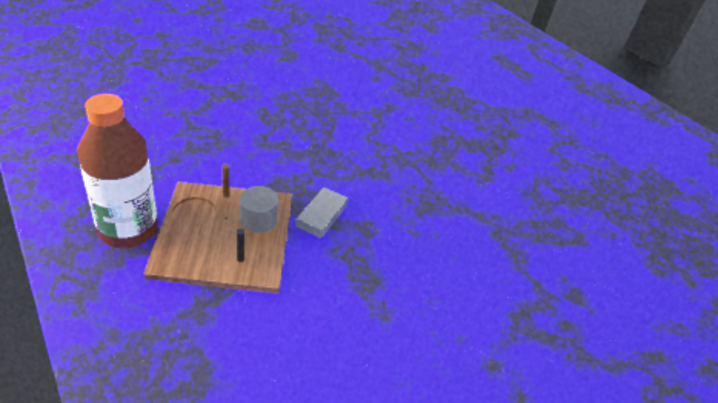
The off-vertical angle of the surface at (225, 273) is 90°.
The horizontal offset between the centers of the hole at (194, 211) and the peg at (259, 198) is 7 centimeters.
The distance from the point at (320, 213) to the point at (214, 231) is 11 centimeters.
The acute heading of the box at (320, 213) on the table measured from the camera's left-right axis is 64°.
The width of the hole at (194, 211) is 4 centimeters.
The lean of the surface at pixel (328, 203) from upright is 90°.
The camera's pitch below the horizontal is 42°.
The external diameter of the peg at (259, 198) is 4 centimeters.
